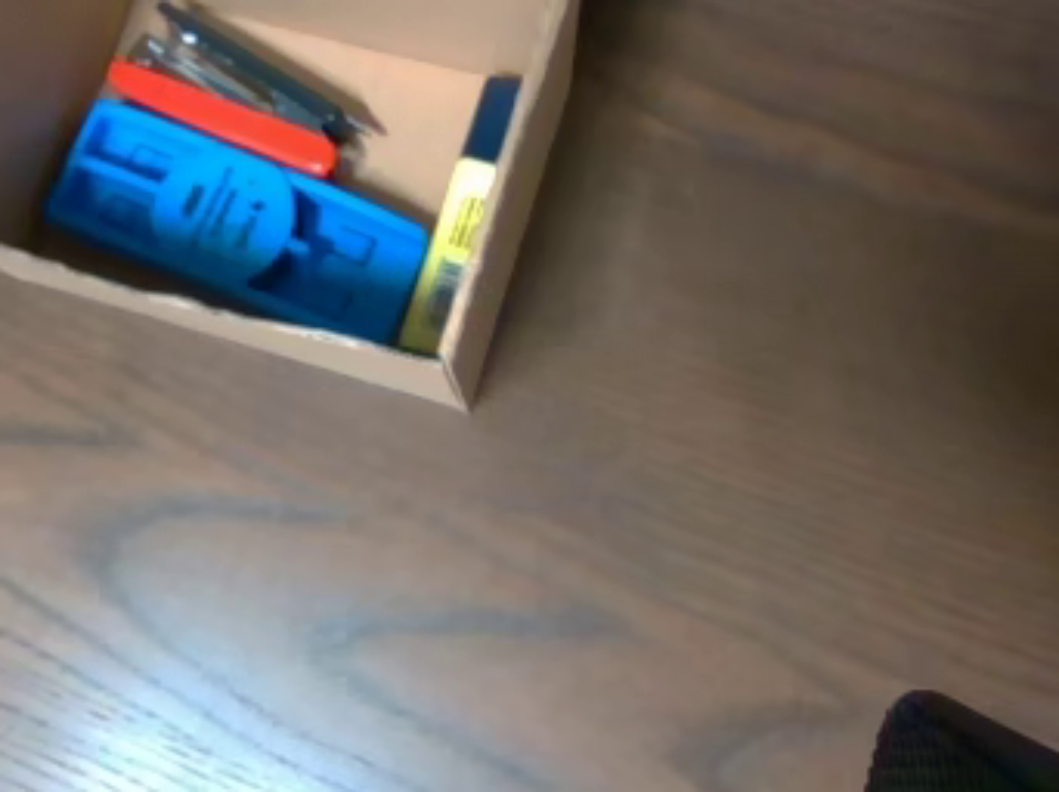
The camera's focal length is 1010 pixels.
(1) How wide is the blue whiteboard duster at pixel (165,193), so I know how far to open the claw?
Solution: 5.2 cm
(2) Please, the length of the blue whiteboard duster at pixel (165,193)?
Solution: 14.1 cm
